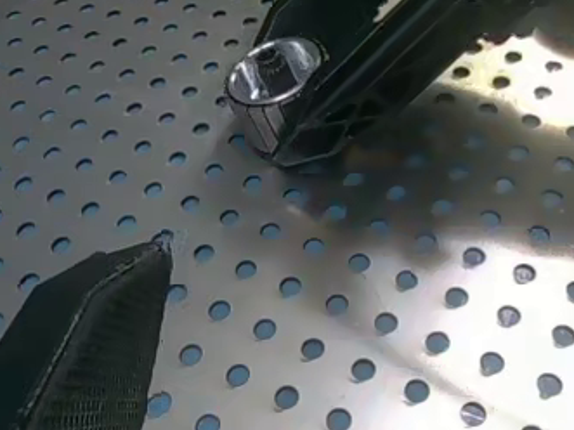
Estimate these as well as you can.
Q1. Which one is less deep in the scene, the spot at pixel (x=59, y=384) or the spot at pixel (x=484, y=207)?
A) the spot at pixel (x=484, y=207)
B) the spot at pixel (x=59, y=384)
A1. B

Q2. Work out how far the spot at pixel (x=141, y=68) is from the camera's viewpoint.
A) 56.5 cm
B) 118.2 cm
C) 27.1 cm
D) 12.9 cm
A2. C

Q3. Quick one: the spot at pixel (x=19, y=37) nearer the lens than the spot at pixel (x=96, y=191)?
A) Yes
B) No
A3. B

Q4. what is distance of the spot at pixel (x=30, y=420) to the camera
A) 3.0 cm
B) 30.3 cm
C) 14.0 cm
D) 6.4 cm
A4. D

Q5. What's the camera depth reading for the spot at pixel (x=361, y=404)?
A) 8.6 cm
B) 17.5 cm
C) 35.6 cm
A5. B

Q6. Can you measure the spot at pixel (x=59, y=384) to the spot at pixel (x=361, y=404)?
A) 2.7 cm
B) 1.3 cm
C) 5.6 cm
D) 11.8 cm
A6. D

